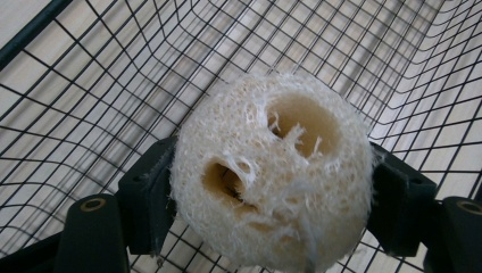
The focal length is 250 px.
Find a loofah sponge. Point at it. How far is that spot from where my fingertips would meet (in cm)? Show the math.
Where the fingertips would meet: at (262, 153), depth ~ 11.4 cm
Loofah sponge: at (272, 170), depth ~ 6.5 cm
Forward = object depth - fingertip depth = 6.5 - 11.4 = -4.9 cm
Right of the fingertips ~ -0.1 cm
Down from the fingertips ~ 0.1 cm
Total distance = sqrt(forward**2 + right**2 + down**2) = sqrt((-4.9)**2 + (-0.1)**2 + 0.1**2) = 4.9 cm
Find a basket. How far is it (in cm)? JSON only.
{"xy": [368, 48], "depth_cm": 17.6}
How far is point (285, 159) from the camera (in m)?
0.07
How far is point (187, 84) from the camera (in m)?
0.15
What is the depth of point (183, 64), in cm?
15.6
